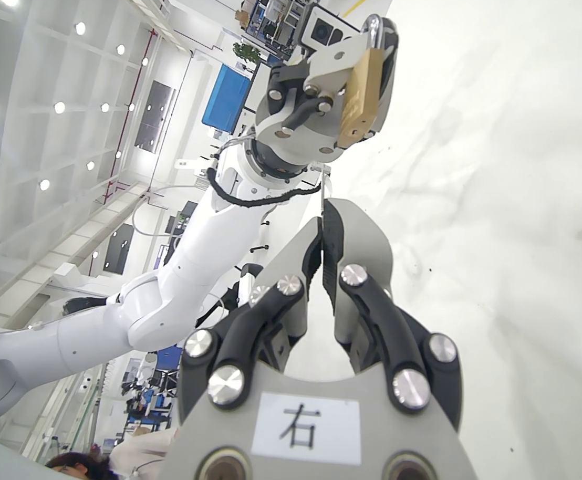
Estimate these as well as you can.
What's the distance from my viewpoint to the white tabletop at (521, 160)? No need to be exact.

Maybe 18 centimetres.

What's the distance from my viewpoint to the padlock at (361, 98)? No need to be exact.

Maybe 11 centimetres.

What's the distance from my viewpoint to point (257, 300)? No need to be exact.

Maybe 9 centimetres.

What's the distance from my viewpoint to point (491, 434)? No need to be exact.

Maybe 17 centimetres.

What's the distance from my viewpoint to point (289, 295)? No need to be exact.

Maybe 9 centimetres.

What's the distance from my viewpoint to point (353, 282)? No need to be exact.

Maybe 8 centimetres.

